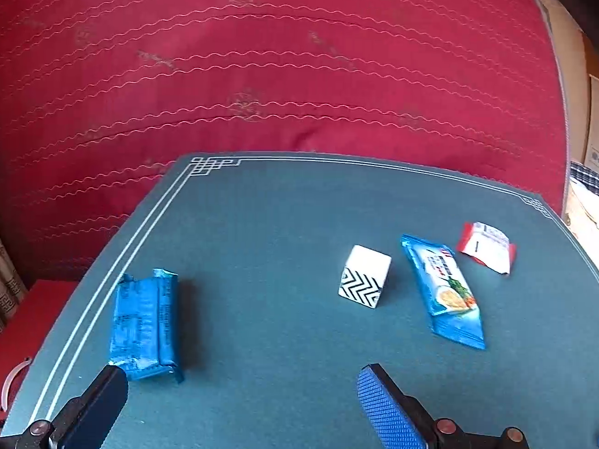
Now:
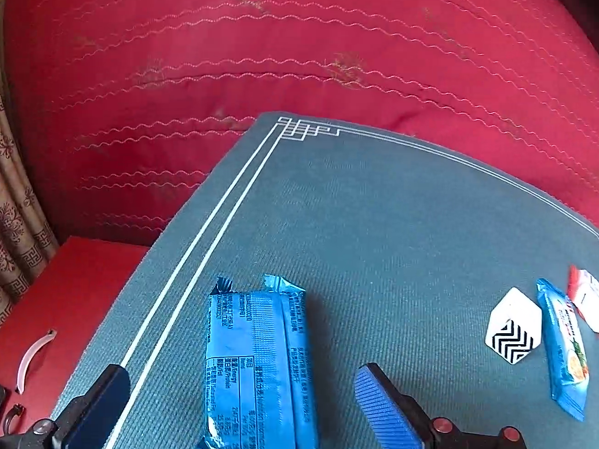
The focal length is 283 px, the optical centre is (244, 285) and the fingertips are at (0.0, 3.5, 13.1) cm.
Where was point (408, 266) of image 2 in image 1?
[278, 248]
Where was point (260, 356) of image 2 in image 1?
[141, 311]
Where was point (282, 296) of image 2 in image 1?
[160, 278]
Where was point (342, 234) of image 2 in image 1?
[225, 236]
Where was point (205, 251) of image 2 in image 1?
[124, 264]
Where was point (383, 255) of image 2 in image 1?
[257, 244]
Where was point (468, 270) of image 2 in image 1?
[334, 243]
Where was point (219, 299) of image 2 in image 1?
[122, 285]
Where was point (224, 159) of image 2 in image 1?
[146, 198]
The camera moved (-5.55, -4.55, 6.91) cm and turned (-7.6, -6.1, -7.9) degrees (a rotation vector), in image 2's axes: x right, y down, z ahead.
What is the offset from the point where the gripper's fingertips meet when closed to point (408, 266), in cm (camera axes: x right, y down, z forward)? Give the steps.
Same point in image 1: (278, 248)
Lens distortion: too large to triangulate
Depth by eye ≈ 17.3 cm
Right of the camera ≈ 11.4 cm
Down from the camera ≈ -1.4 cm
From the fingertips = (right, down, depth) − fingertips = (11.4, -1.4, 17.3) − (0.0, 3.5, 13.1) = (11.4, -4.9, 4.2) cm
Would closing now pinch that exact spot? no
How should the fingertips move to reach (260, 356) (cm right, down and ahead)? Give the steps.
Same point in image 1: (141, 311)
Lens distortion: small
Without the rotation = (141, 311) rotated by (7.6, 6.1, 7.9) degrees = (174, 261)
Disparity in y = 261 − 356 = -95 px
Pixels from centre = 261 − 285 = -24 px
Depth = (focal length × move down − pixels from centre × move ahead) / disparity = (283 × (-4.55) − (-24) × 6.91) / (-95) = (-1287.65 − (-165.84)) / (-95) = -1121.81 / (-95) = 11.8 cm
Right of the camera = (x − centre x) × depth / focal length = (260 − 244) × 11.8 / 283 = 0.7 cm
Down from the camera = (y − centre y) × depth / focal length = (356 − 285) × 11.8 / 283 = 3.0 cm
From the fingertips = (right, down, depth) − fingertips = (0.7, 3.0, 11.8) − (0.0, 3.5, 13.1) = (0.7, -0.5, -1.3) cm
Would closing now pinch that exact spot? yes
